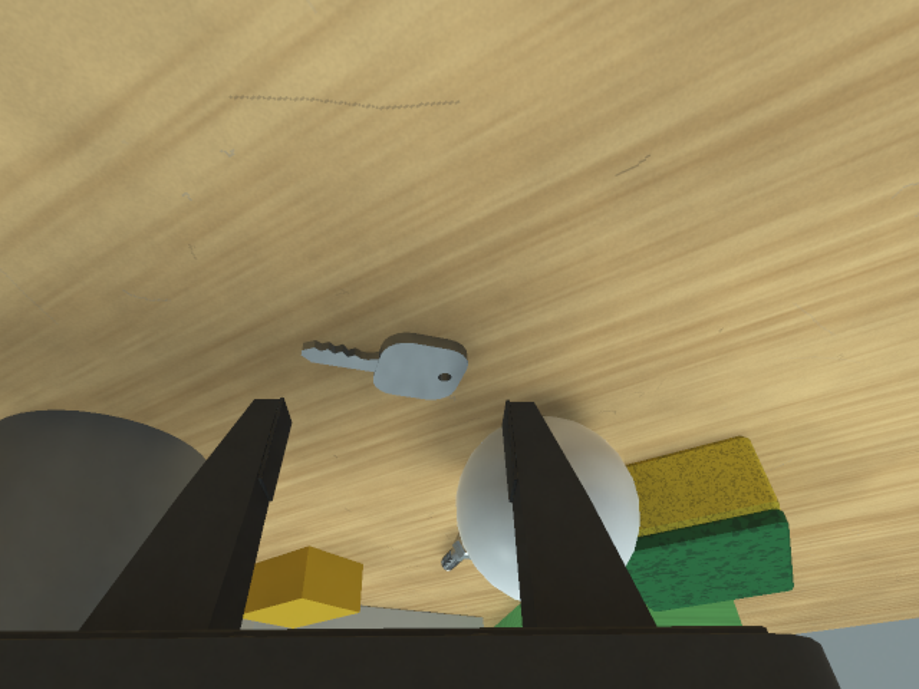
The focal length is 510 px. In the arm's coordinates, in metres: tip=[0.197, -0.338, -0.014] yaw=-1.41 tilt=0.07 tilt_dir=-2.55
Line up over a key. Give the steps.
Key: pixel (401, 363)
Where the gripper would land: (399, 354)
Gap right in the picture: about 0.000 m
Gap up in the picture: about -0.005 m
Picture right, in the arm's axes = (cos(yaw), sin(yaw)) = (cos(-1.41), sin(-1.41)) = (0.160, -0.987)
Picture up, in the arm's axes = (-sin(yaw), cos(yaw)) = (0.987, 0.160)
Move = gap right * picture right + gap up * picture up = 0.000 * (0.160, -0.987) + (-0.005) * (0.987, 0.160) = (-0.005, -0.001) m
New position = tip + move = (0.197, -0.338) + (-0.005, -0.001) = (0.192, -0.339) m
Length of the move = sqrt((-0.005)^2 + (-0.001)^2) = 0.005 m
Already lined up (within 0.02 m)? 0.005 < 0.02, so yes
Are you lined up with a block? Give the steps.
Block: pixel (303, 589)
Where the gripper would land: (399, 354)
Gap right in the picture: about -0.053 m
Gap up in the picture: about -0.159 m
Picture right, in the arm's axes = (cos(yaw), sin(yaw)) = (cos(-1.41), sin(-1.41)) = (0.160, -0.987)
Picture up, in the arm's axes = (-sin(yaw), cos(yaw)) = (0.987, 0.160)
Move = gap right * picture right + gap up * picture up = -0.053 * (0.160, -0.987) + (-0.159) * (0.987, 0.160) = (-0.165, 0.027) m
New position = tip + move = (0.197, -0.338) + (-0.165, 0.027) = (0.032, -0.311) m
Length of the move = sqrt((-0.165)^2 + 0.027^2) = 0.167 m
Lined up (within 0.02 m)? 0.167 >= 0.02, so no
